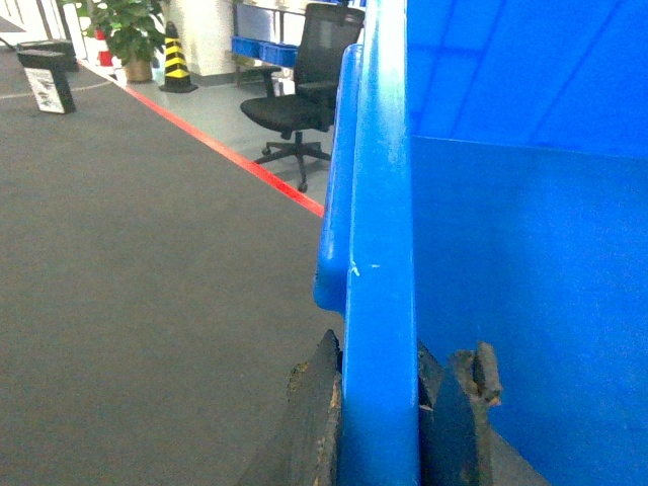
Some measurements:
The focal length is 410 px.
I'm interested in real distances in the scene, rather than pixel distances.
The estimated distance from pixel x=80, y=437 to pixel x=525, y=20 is 45.2 cm.
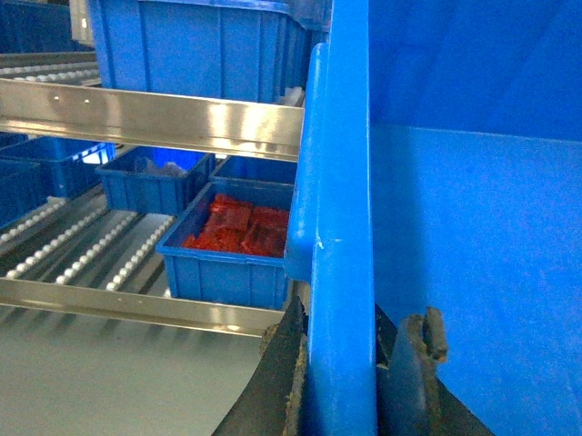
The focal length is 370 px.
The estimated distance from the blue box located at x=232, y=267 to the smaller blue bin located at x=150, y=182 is 62.6 cm.
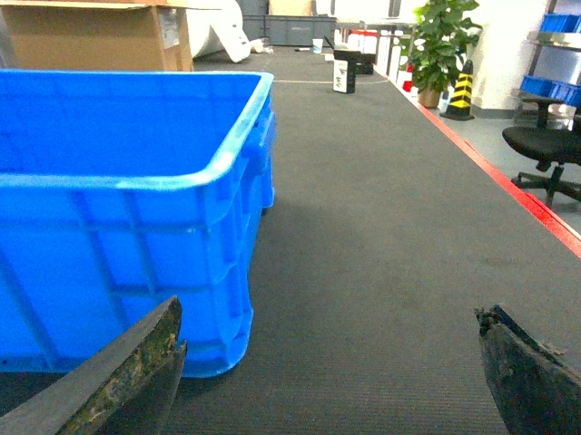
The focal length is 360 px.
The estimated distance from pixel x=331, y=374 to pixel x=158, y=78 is 39.8 cm.
